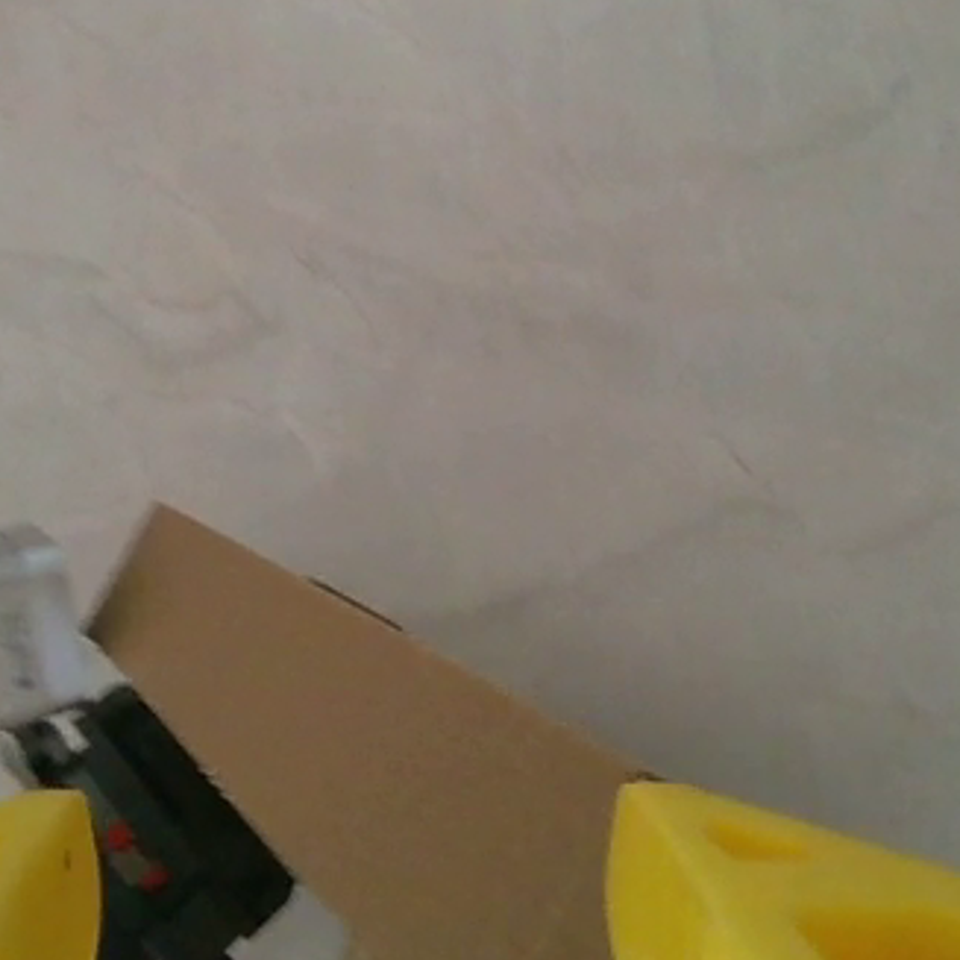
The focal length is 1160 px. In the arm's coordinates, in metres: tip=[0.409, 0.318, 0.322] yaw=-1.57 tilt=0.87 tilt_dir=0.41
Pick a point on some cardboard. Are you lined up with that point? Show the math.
Cardboard: pixel (433, 805)
Where the gripper would land, going straight down: (560, 827)
Gap right in the picture ≈ -0.022 m
Gap up in the picture ≈ 0.003 m
Picture right, in the arm's axes = (cos(yaw), sin(yaw)) = (cos(-1.57), sin(-1.57)) = (0.001, -1.000)
Picture up, in the arm's axes = (-sin(yaw), cos(yaw)) = (1.000, 0.001)
Move = gap right × picture right + gap up × picture up = -0.022 × (0.001, -1.000) + 0.003 × (1.000, 0.001) = (0.003, 0.022) m
Goal = tip + move = (0.409, 0.318) + (0.003, 0.022) = (0.412, 0.340) m
Length of the move = √(0.003² + 0.022²) = 0.022 m
Lined up (within 0.02 m)? 0.022 ≥ 0.02, so no
